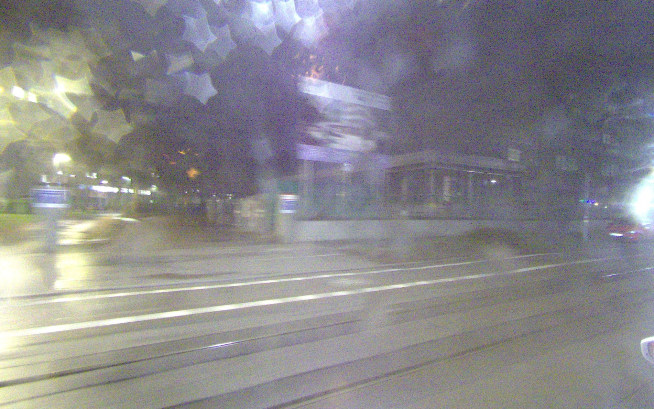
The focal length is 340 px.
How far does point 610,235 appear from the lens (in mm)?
19456

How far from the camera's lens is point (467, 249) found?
12183 millimetres

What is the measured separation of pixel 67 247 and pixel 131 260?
282 cm

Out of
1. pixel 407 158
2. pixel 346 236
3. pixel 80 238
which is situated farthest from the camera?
pixel 407 158

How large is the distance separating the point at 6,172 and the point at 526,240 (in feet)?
220

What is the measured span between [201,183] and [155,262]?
6272cm

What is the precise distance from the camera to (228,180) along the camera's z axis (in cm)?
3944

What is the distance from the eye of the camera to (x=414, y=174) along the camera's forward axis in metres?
35.6

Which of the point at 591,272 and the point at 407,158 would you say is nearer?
the point at 591,272

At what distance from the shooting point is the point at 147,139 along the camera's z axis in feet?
119

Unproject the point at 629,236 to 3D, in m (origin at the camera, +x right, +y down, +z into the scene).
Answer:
(17.12, 1.73, 19.03)

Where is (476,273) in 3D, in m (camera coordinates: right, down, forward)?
(3.53, 1.58, 7.98)

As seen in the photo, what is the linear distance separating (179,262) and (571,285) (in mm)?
9055

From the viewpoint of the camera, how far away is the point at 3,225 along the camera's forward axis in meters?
15.7

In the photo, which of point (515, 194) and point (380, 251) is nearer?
point (380, 251)

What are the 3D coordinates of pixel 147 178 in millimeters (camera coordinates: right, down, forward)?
(-21587, -3062, 40943)

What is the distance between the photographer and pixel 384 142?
16.9 m

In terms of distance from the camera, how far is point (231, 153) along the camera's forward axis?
132ft

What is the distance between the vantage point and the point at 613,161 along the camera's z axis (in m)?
21.0

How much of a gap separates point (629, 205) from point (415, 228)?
26482 millimetres

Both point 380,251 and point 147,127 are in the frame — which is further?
point 147,127

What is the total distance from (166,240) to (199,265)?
4603mm

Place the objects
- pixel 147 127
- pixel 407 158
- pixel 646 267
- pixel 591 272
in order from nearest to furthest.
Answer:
pixel 591 272 < pixel 646 267 < pixel 407 158 < pixel 147 127
